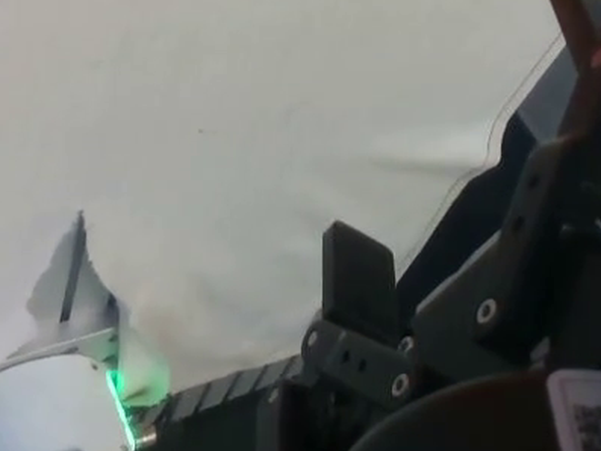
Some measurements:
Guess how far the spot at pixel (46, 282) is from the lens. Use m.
0.716 meters from the camera.
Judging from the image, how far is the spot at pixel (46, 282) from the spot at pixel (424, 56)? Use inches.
Roughly 13.2 inches in a straight line.
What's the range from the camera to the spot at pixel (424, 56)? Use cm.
I'd say 70.4 centimeters.
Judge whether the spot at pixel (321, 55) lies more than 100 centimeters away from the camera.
no
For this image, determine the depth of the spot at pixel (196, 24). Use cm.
The spot at pixel (196, 24) sits about 55.4 centimeters away.
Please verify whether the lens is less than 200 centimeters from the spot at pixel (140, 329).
yes
